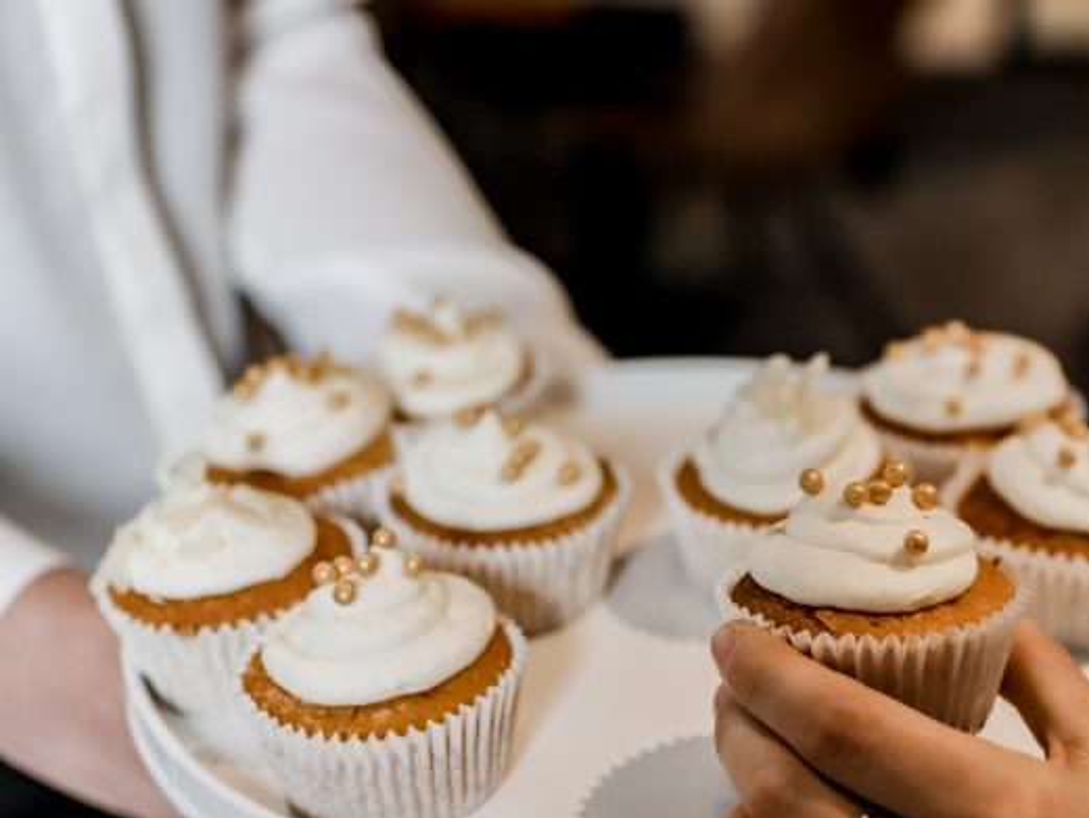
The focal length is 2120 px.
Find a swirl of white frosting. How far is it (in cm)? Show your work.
Pixel: (379, 637)
Endpoints: (262, 664), (494, 607)
Apparent span = sqrt((494 - 262)^2 + (664 - 607)^2) = 239 px
True span ≈ 5.7 cm
Depth = focal length * true span / apparent span = 2120 * 5.7 / 239 = 50.6 cm
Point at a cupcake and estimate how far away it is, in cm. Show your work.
Pixel: (885, 595)
Endpoints: (766, 532), (1006, 657)
Apparent span = sqrt((1006 - 766)^2 + (657 - 532)^2) = 271 px
True span ≈ 6.2 cm
Depth = focal length * true span / apparent span = 2120 * 6.2 / 271 = 48.5 cm
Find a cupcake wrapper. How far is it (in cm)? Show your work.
Pixel: (912, 660)
Endpoints: (724, 618), (1000, 672)
Apparent span = sqrt((1000 - 724)^2 + (672 - 618)^2) = 281 px
True span ≈ 6.4 cm
Depth = focal length * true span / apparent span = 2120 * 6.4 / 281 = 48.3 cm
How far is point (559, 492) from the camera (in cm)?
58.5
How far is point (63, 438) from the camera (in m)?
0.644
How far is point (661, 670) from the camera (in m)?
0.555
